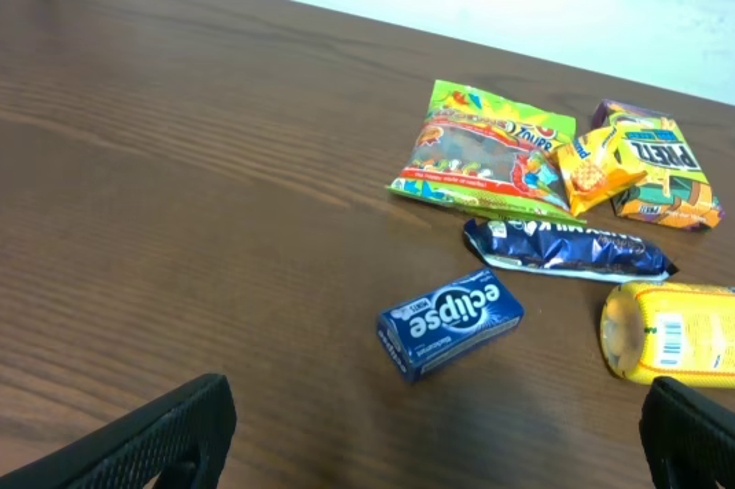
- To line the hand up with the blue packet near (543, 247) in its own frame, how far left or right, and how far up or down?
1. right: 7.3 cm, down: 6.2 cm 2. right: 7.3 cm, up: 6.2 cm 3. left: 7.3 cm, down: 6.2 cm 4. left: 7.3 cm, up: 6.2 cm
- 1.
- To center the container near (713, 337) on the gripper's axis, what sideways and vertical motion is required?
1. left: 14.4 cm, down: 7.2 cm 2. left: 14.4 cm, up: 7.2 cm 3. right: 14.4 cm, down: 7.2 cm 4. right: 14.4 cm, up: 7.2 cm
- 3.
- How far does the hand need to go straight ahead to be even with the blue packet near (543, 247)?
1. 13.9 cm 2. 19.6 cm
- 2.
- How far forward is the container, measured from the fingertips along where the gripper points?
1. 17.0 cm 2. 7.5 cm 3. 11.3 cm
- 3.
